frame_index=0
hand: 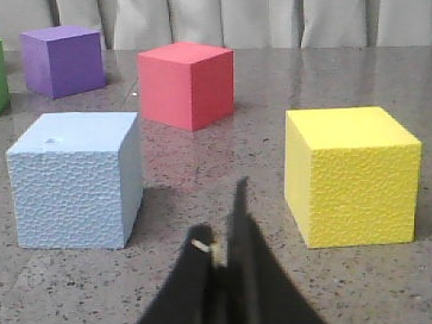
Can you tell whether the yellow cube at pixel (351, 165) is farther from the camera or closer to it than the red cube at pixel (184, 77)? closer
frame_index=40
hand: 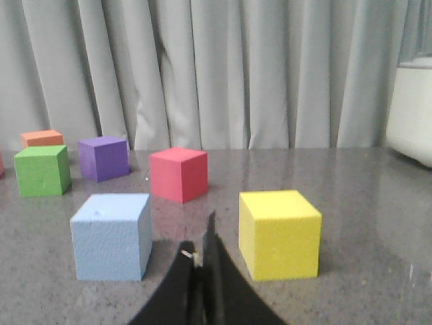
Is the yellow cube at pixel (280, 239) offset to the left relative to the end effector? Nope
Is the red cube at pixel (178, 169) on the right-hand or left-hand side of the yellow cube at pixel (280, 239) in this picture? left
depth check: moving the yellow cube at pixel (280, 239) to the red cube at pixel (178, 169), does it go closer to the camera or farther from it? farther
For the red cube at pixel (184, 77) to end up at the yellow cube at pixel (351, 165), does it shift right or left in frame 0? right
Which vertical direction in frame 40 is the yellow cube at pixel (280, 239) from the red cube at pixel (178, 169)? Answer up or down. down
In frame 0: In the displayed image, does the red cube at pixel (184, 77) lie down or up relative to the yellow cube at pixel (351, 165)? up
